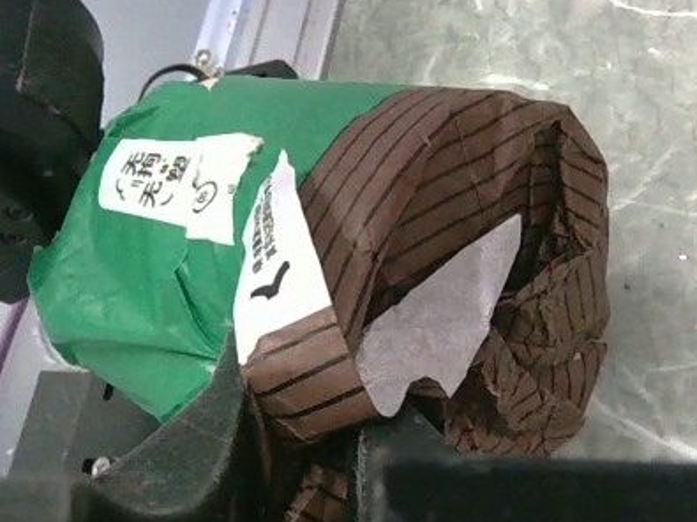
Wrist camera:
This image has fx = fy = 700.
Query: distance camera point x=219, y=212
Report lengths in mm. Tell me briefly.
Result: Maybe 144 millimeters.
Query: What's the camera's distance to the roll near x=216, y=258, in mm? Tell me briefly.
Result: 141 millimeters.
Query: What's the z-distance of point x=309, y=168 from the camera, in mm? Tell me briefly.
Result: Roughly 131 millimeters from the viewpoint.
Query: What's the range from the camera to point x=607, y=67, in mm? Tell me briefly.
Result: Roughly 239 millimeters.
